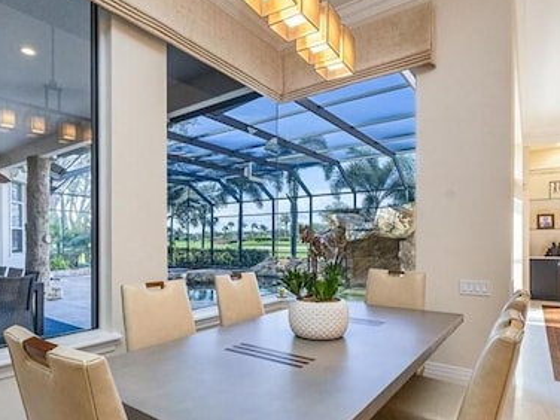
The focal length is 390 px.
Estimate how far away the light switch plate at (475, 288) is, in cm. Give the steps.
Edge pixels: (459, 287), (490, 288)
Real size ~ 24.3 cm
Size in the image = sqrt((490 - 459)**2 + (288 - 287)**2) = 31 px
Depth = focal length * real size / size in the image = 390 * 24.3 / 31 = 305.7 cm
